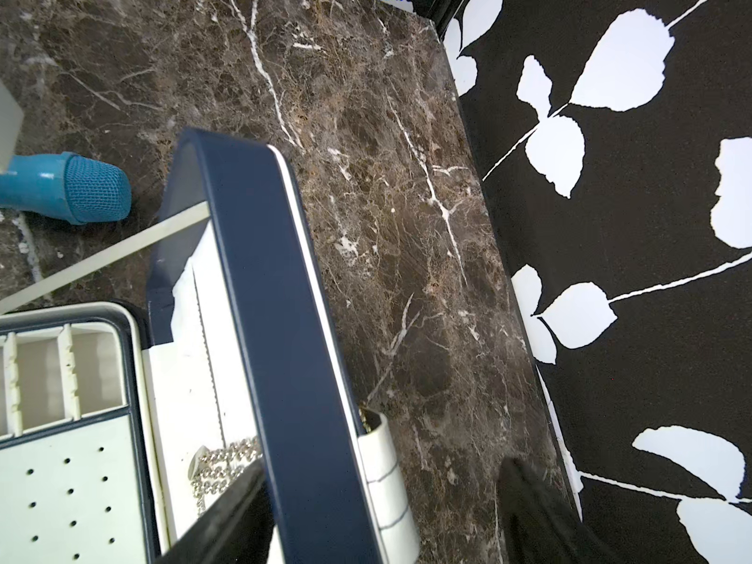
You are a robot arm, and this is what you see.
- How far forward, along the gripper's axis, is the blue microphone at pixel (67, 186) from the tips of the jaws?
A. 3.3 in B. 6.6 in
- B. 6.6 in
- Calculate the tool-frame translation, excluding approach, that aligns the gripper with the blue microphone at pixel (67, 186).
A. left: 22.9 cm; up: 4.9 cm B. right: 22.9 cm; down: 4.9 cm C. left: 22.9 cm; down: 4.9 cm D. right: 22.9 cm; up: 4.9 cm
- A. left: 22.9 cm; up: 4.9 cm
